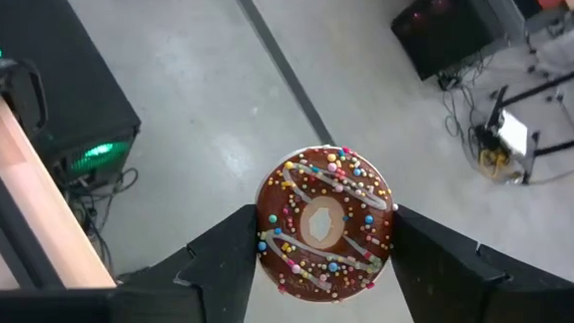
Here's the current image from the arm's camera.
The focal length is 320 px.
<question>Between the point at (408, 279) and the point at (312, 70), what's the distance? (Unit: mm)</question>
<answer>about 1655 mm</answer>
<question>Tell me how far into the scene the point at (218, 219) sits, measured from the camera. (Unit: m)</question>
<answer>about 1.218 m</answer>
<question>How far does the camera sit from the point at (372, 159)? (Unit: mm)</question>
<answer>about 1689 mm</answer>
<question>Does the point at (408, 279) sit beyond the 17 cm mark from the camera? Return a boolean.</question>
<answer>false</answer>
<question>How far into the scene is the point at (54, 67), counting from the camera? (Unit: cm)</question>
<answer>about 62.4 cm</answer>
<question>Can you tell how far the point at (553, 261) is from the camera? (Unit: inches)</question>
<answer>about 91.4 in</answer>
